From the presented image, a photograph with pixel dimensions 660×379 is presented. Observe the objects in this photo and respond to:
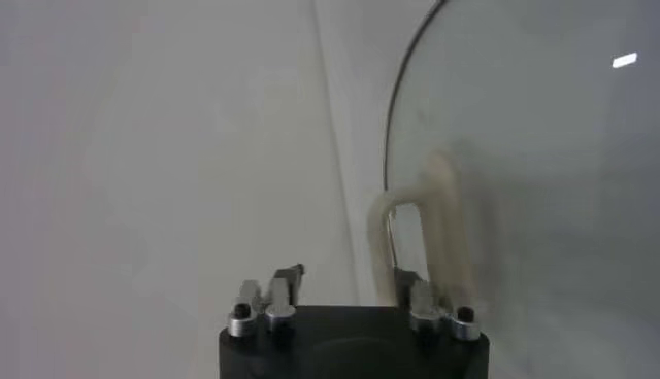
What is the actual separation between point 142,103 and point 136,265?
0.709 feet

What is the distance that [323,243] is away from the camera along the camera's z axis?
0.485 m

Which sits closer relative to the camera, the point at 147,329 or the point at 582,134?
the point at 582,134

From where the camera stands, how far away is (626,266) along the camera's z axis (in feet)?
0.461

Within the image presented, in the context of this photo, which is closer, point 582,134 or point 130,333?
point 582,134

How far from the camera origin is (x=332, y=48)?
1.422ft

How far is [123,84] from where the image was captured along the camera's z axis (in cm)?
44.9

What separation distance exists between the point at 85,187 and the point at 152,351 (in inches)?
9.23

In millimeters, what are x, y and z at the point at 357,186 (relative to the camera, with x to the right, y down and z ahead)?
(35, -10, 435)

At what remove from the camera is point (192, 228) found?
0.460 meters

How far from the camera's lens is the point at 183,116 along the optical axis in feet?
1.506

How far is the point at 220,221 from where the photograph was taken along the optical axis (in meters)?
0.465

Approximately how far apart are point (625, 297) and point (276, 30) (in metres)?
0.477

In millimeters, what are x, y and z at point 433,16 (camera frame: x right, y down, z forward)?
(78, -135, 256)

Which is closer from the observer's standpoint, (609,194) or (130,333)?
(609,194)

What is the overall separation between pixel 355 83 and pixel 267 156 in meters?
0.163

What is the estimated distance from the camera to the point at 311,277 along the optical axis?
19.00 inches

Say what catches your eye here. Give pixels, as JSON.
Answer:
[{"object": "handle", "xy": [413, 232]}]
